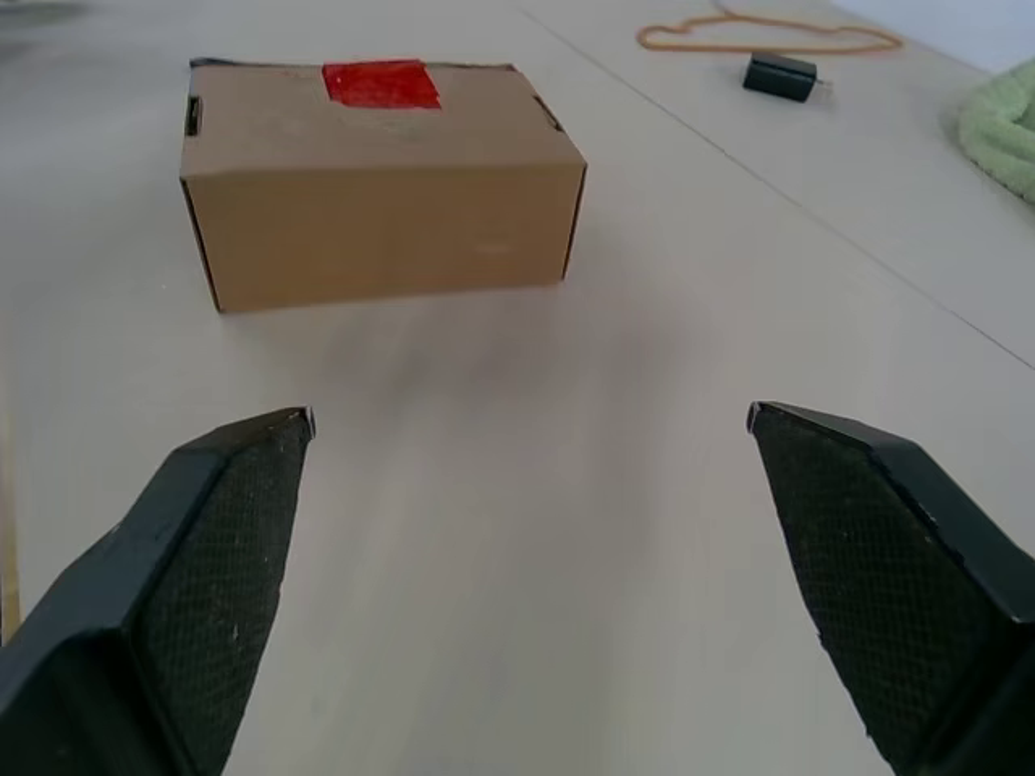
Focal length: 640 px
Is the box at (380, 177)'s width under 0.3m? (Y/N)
Y

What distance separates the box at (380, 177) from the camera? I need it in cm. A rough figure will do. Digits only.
23

